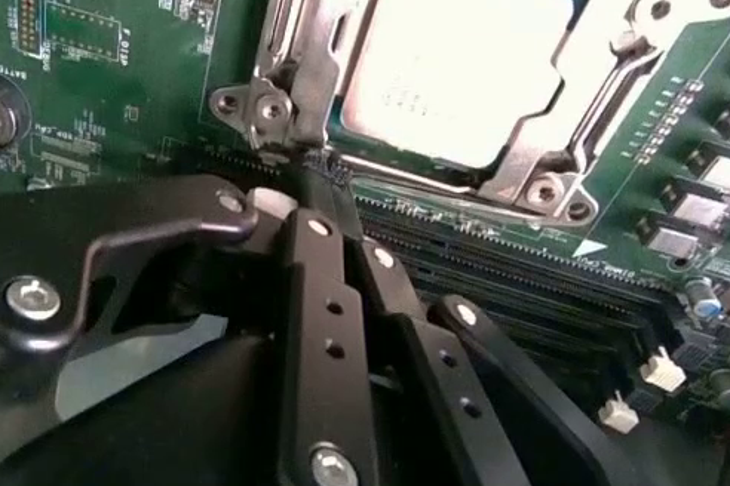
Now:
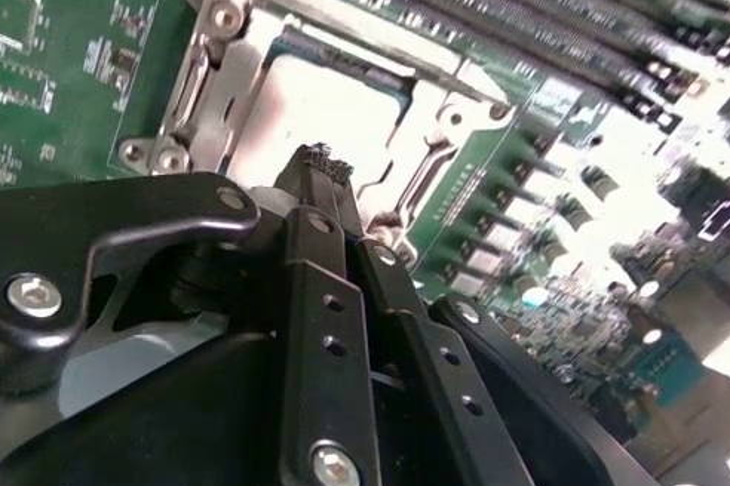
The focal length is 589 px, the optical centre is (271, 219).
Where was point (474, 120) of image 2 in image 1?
[688, 9]
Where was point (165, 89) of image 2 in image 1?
[256, 19]
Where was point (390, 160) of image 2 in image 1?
[561, 80]
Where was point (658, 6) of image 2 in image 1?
out of view
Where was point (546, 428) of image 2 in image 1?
on the gripper
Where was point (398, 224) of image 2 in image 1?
[572, 167]
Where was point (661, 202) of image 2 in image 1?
out of view
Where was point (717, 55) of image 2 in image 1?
out of view
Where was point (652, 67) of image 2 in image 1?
out of view
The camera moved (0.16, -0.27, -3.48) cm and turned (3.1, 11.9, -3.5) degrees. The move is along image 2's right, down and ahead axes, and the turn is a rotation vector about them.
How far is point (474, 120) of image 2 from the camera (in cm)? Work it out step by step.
In image 1: (688, 9)
Lens distortion: small
Corrected for the turn = (688, 9) rotated by (-3.1, -11.9, 3.5) degrees = (530, 84)
Disparity in x = 530 - 474 = 56 px
Pixels from centre = 530 - 271 = 259 px
Depth = (focal length · move right - pixels from centre · move ahead) / disparity = (589 · 0.16 - 259 · (-3.48)) / 56 = (94.24 - (-901.32)) / 56 = 995.56 / 56 = 17.8 cm
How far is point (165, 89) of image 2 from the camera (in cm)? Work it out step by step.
In image 1: (256, 19)
Lens distortion: small
Corrected for the turn = (256, 19) rotated by (-3.1, -11.9, 3.5) degrees = (144, 45)
Disparity in y = 45 - 89 = -44 px
Pixels from centre = 45 - 219 = -174 px
Depth = (focal length · move down - pixels from centre · move ahead) / disparity = (589 · (-0.27) - (-174) · (-3.48)) / (-44) = (-159.03 - 605.52) / (-44) = -764.55 / (-44) = 17.4 cm
